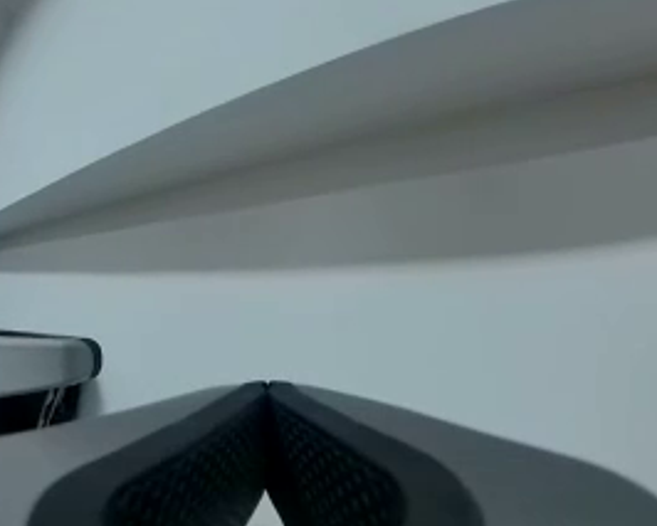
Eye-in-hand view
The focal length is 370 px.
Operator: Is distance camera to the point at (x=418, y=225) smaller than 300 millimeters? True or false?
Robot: False
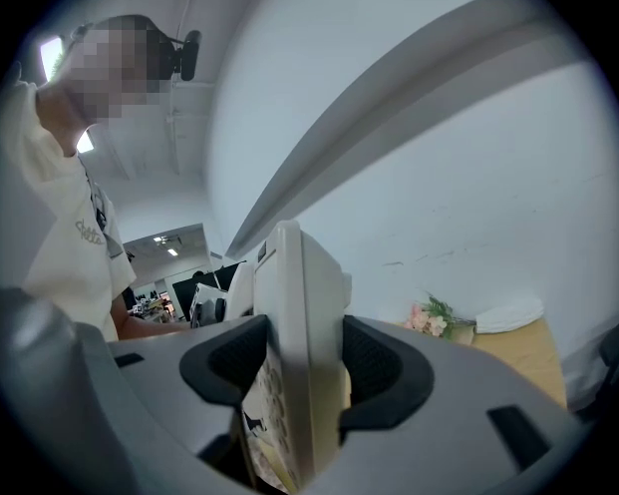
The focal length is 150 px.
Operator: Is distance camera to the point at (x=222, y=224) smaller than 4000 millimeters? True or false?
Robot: True
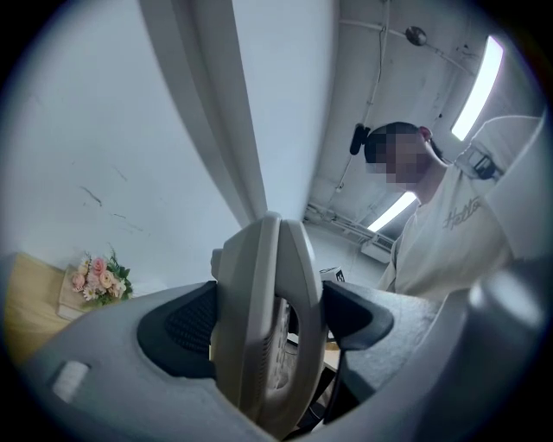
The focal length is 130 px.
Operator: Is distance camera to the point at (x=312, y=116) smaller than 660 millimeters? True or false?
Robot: False
